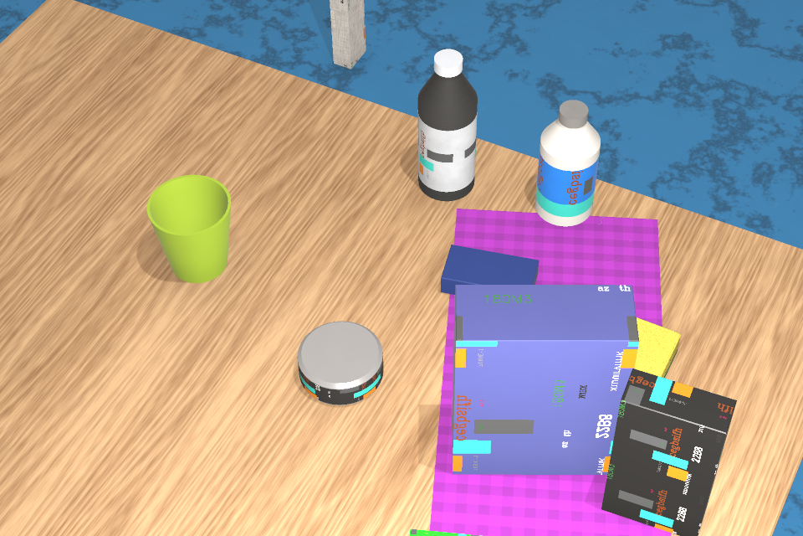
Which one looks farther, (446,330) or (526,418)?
(446,330)

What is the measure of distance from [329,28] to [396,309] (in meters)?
1.814

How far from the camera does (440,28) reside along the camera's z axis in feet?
10.468

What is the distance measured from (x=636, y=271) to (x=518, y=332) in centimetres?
35.4

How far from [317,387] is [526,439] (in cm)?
21.8

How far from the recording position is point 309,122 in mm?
1674

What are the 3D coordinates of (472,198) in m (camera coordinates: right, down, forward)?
(0.079, -0.077, 1.589)

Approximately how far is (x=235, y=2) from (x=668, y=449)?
89.45 inches

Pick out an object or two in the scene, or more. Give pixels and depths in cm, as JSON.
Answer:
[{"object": "box", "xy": [486, 269], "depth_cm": 148.6}, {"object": "bottle", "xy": [447, 130], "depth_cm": 150.5}]

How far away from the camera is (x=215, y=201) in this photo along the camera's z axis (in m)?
1.503

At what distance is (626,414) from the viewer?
3.940ft

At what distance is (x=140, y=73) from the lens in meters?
1.736

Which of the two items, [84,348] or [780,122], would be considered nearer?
[84,348]

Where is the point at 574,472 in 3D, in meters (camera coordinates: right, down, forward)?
(0.164, 0.194, 1.343)

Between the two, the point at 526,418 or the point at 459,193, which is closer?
the point at 526,418

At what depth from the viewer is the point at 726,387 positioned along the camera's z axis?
141.4 centimetres

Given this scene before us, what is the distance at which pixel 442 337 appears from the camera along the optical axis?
4.790 feet

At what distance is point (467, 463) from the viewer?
4.376 ft
